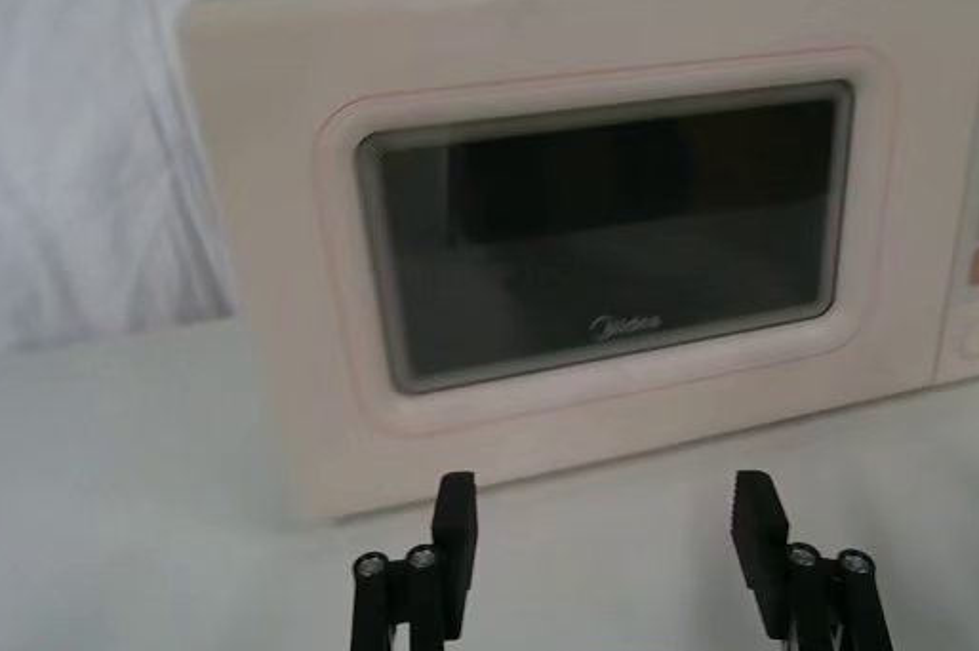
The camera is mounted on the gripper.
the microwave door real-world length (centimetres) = 22.5
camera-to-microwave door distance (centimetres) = 34.7
